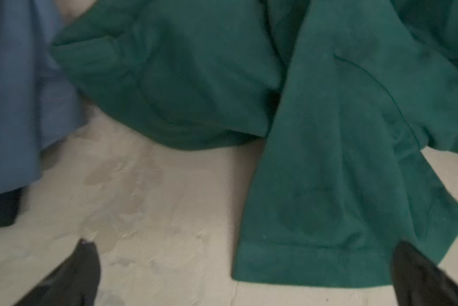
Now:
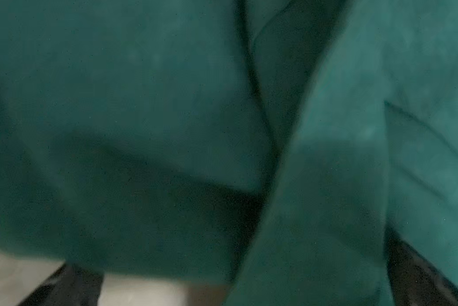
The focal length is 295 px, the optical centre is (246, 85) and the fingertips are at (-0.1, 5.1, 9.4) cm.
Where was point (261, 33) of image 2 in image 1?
[276, 26]
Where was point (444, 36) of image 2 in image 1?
[365, 29]
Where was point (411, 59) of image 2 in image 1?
[350, 39]
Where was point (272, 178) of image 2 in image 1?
[284, 82]
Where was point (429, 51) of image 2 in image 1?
[359, 36]
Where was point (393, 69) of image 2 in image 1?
[340, 43]
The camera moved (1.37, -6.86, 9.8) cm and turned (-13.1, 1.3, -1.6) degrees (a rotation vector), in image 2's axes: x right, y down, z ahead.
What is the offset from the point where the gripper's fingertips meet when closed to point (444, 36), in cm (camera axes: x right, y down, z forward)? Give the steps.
Same point in image 1: (365, 29)
Lens distortion: small
Without the rotation = (365, 29) rotated by (13.1, -1.3, 1.6) degrees = (368, -41)
Disparity in y = -41 − 36 = -77 px
Pixels from centre = -41 − 85 = -126 px
Depth = (focal length × move down − pixels from centre × move ahead) ÷ disparity = (295 × (-6.86) − (-126) × 9.8) ÷ (-77) = (-2023.7 − (-1234.8)) ÷ (-77) = -788.9 ÷ (-77) = 10.2 cm
Right of the camera = (x − centre x) × depth ÷ focal length = (444 − 246) × 10.2 ÷ 295 = 6.8 cm
Down from the camera = (y − centre y) × depth ÷ focal length = (36 − 85) × 10.2 ÷ 295 = -1.7 cm
Offset = (right, down, depth) − fingertips = (6.8, -1.7, 10.2) − (-0.1, 5.1, 9.4) = (6.9, -6.8, 0.8) cm
Between the fingers? no
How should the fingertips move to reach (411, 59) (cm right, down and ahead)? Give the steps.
Same point in image 1: (350, 39)
Lens distortion: small
Without the rotation = (350, 39) rotated by (13.1, -1.3, 1.6) degrees = (351, -30)
Disparity in y = -30 − 59 = -89 px
Pixels from centre = -30 − 85 = -115 px
Depth = (focal length × move down − pixels from centre × move ahead) ÷ disparity = (295 × (-6.86) − (-115) × 9.8) ÷ (-89) = (-2023.7 − (-1127)) ÷ (-89) = -896.7 ÷ (-89) = 10.1 cm
Right of the camera = (x − centre x) × depth ÷ focal length = (411 − 246) × 10.1 ÷ 295 = 5.6 cm
Down from the camera = (y − centre y) × depth ÷ focal length = (59 − 85) × 10.1 ÷ 295 = -0.9 cm
Offset = (right, down, depth) − fingertips = (5.6, -0.9, 10.1) − (-0.1, 5.1, 9.4) = (5.7, -6.0, 0.7) cm
Between the fingers? no
